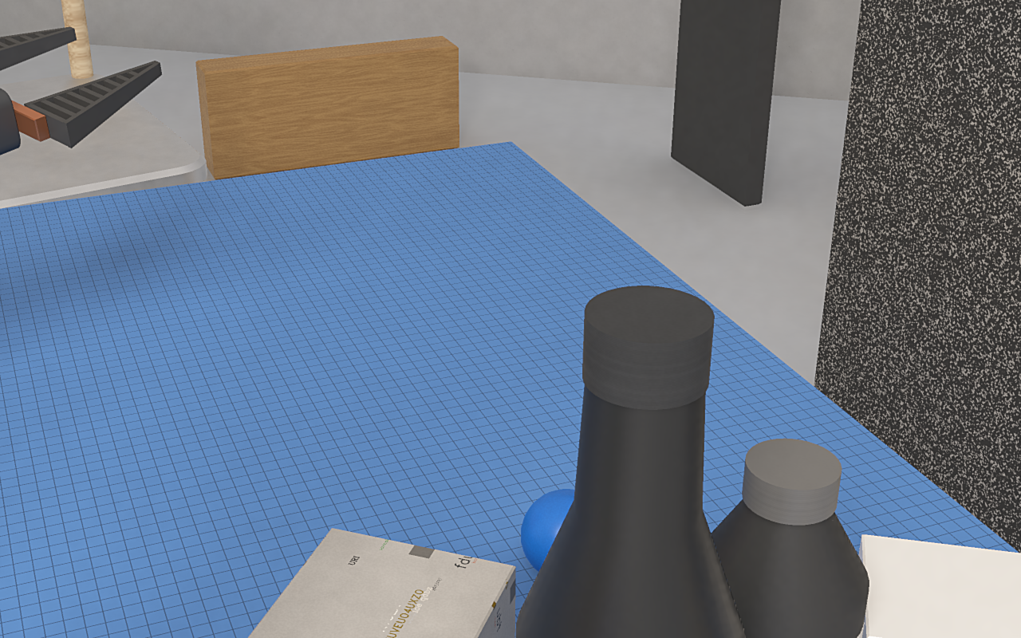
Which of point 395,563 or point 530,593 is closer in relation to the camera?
point 530,593

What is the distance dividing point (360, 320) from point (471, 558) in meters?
0.34

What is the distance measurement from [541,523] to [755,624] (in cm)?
16.6

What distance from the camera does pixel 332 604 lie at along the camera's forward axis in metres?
0.48

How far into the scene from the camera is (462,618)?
0.47 m

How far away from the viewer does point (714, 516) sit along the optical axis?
0.65 metres

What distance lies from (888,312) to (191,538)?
792 millimetres

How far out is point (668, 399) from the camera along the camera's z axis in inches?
12.28

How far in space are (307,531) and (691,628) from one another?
0.33 meters

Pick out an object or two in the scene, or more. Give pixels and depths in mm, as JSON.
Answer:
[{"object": "bottle", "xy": [792, 547], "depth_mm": 429}]

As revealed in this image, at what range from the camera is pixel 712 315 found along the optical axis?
317 mm

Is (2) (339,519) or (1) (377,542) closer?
(1) (377,542)

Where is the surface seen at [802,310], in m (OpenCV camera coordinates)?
(0.476, -0.014, 2.247)

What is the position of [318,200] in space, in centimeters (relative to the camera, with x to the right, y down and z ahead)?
(-13.9, -8.6, 99.7)

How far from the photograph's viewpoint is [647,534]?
12.87 inches

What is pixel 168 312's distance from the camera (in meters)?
0.83

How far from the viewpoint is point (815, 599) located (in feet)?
1.41

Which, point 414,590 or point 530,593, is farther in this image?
point 414,590
